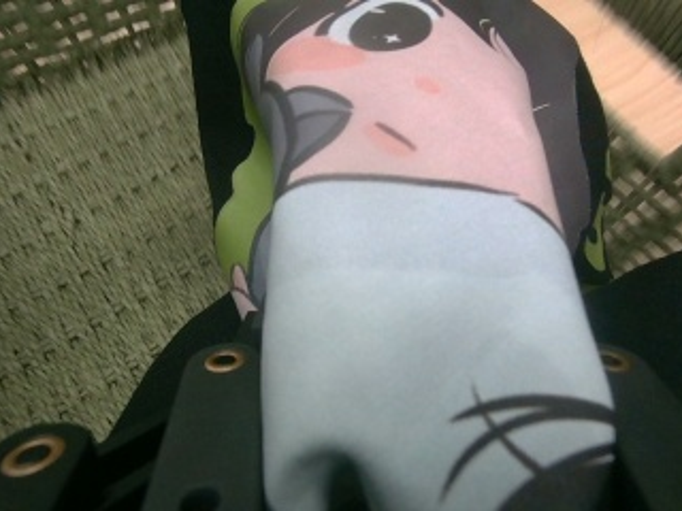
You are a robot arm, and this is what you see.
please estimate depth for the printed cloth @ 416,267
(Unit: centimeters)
6.5 cm.
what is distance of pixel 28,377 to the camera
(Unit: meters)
0.179 m.
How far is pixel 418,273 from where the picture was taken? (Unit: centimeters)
6.4 cm.
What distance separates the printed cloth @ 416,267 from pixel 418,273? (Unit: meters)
0.001 m.
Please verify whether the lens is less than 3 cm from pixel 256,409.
No.
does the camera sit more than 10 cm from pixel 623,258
Yes.
